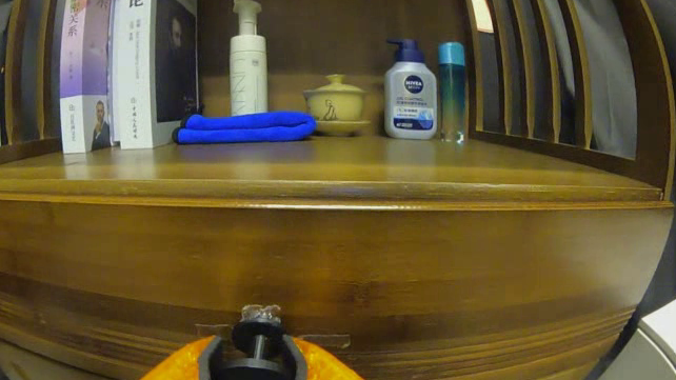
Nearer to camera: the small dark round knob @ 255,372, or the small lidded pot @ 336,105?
That's the small dark round knob.
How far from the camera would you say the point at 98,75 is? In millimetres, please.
It's about 263mm away.
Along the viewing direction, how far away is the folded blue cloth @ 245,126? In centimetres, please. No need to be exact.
Maybe 32cm.
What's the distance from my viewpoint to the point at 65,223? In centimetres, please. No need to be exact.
13cm or so.
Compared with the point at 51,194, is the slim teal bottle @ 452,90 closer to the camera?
Nope.
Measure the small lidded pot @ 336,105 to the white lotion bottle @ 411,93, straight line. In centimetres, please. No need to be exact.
My estimate is 9cm.
